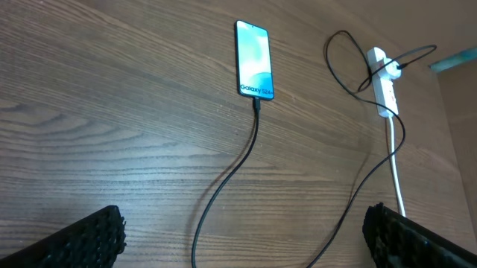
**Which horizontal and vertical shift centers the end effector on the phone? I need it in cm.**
right by 2.5, up by 2.8

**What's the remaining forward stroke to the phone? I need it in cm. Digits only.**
42.9

